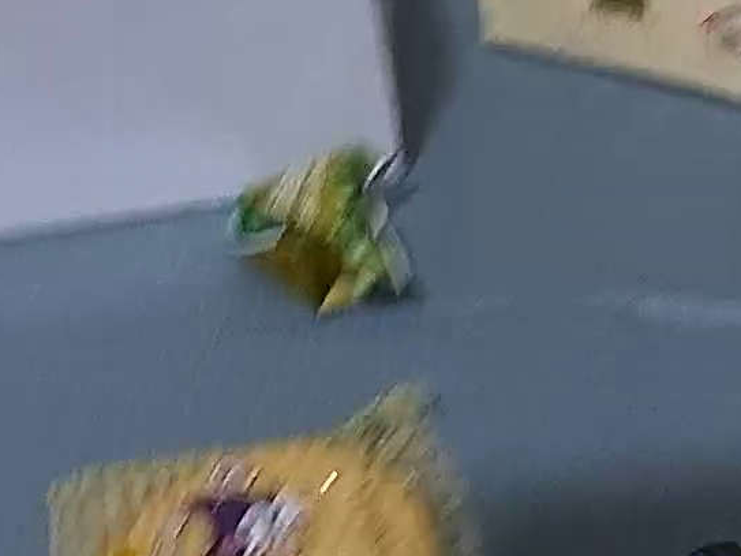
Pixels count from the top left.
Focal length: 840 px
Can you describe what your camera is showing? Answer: A blurry view of a blue-grey surface with a crumpled green and yellow item in the middle, a yellow-orange item with purple and white markings at the bottom, a large pale object at the upper left and a cream item in the top right corner.
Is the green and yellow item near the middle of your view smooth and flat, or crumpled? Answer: Crumpled
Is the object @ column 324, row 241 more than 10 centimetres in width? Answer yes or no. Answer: no
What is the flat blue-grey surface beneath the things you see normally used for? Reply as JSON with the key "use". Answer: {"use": "supporting objects placed on it"}
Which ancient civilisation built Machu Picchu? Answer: The Inca
